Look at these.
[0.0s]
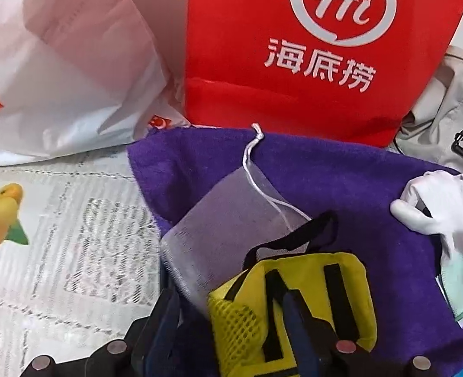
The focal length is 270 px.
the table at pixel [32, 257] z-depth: 6.0 in
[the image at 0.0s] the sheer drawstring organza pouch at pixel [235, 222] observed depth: 6.7 in
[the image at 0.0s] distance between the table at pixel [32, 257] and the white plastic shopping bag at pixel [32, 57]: 5.4 in
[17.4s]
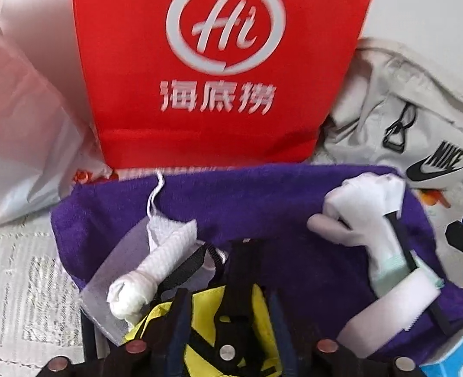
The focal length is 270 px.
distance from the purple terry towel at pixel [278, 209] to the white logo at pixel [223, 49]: 6.0 in
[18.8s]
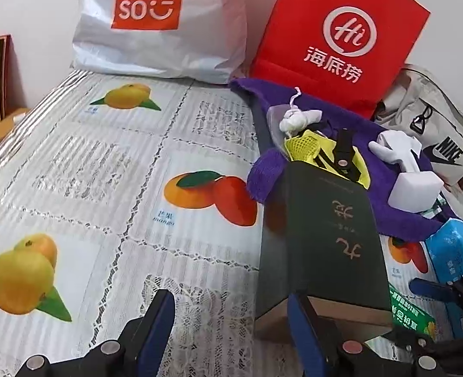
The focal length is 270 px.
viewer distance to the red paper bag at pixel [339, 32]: 12.9 in
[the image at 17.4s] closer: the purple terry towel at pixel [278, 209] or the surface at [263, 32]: The surface at [263, 32]
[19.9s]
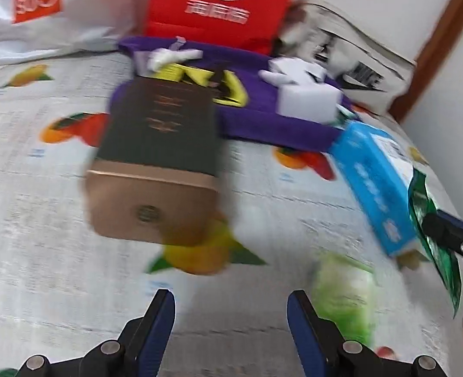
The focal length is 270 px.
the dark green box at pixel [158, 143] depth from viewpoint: 6.0 in
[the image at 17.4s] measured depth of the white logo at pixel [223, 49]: 7.2 in
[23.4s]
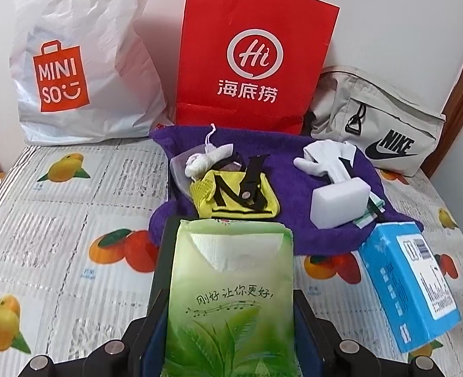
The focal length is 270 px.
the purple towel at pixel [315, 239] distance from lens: 11.3 in
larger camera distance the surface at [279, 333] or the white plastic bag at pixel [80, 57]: The white plastic bag at pixel [80, 57]
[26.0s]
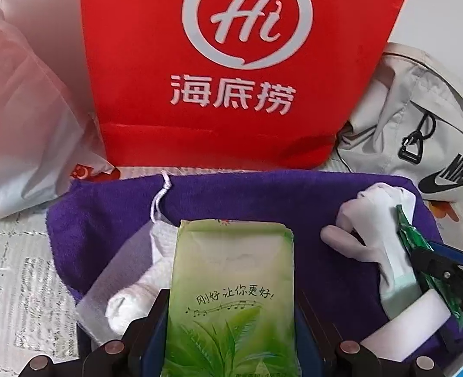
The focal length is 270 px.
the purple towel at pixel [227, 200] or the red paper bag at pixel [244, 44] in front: The red paper bag
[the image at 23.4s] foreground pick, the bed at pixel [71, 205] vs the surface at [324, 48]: The bed at pixel [71, 205]
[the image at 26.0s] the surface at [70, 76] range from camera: 7.6 in
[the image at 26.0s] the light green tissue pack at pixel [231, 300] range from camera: 3.9 in
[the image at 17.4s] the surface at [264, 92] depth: 8.6 in
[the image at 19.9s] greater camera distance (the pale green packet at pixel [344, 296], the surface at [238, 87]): The surface at [238, 87]
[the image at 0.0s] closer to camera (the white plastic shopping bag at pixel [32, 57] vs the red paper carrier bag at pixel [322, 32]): The white plastic shopping bag
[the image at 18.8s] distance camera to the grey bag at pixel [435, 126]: 15.8 in
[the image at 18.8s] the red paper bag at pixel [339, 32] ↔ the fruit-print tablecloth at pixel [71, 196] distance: 15.8 in
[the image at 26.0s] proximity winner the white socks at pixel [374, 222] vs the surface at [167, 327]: The surface at [167, 327]
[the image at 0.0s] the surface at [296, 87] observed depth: 8.6 in
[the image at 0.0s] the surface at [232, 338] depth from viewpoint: 4.5 in
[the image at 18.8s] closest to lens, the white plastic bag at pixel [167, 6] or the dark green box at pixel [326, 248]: The dark green box
